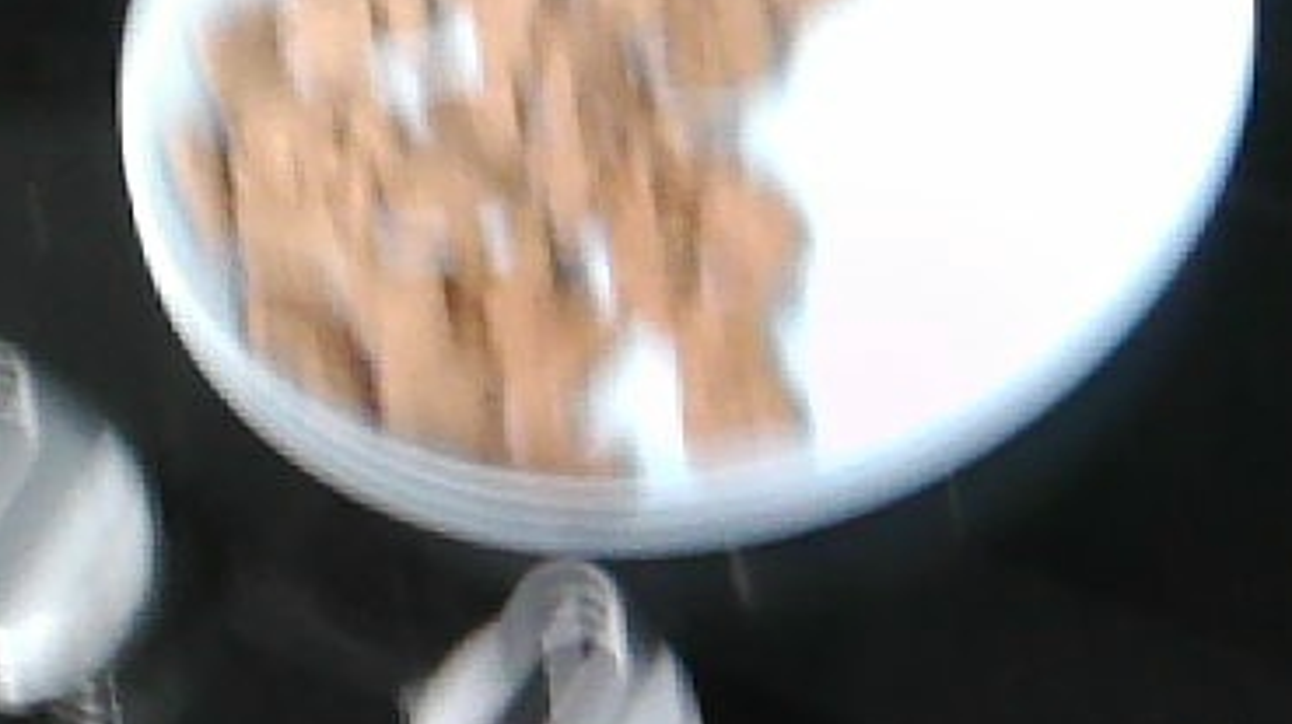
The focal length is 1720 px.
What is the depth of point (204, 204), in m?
0.291
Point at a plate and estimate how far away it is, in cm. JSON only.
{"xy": [996, 131], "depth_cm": 29.0}
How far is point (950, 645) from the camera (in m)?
0.261
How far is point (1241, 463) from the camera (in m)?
0.266
